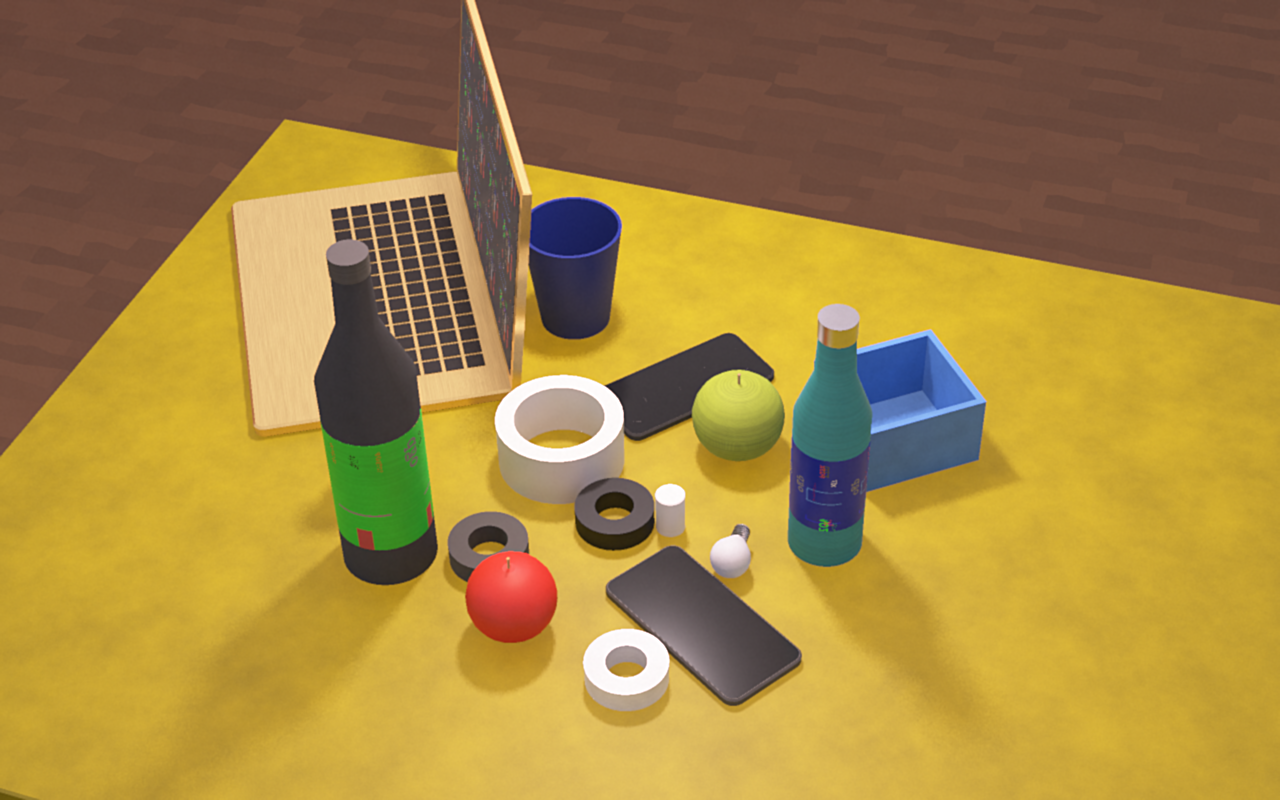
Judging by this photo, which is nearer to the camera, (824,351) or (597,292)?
(824,351)

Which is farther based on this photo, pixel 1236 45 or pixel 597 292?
pixel 1236 45

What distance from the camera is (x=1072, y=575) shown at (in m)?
1.57

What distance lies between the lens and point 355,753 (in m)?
1.45

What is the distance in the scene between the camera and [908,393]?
67.89 inches

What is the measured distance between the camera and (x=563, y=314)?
1.77 metres

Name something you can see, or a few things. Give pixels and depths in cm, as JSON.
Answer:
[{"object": "phone", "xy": [704, 625], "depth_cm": 152.3}, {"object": "cylinder", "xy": [670, 510], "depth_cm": 158.4}]

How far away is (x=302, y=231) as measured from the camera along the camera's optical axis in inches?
74.85

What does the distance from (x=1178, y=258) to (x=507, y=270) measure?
1.73 m

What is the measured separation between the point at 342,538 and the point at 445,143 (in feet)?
6.32

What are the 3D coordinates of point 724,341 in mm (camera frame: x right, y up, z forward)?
(75, 52, 1774)

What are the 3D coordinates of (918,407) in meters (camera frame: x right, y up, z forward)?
(0.239, -0.006, 1.712)

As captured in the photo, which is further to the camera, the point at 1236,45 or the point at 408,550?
the point at 1236,45

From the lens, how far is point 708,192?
3.29 meters

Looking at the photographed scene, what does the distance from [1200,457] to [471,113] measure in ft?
2.36

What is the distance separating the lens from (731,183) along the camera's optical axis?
3303 millimetres

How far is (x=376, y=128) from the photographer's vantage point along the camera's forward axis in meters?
3.44

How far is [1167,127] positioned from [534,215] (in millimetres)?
1936
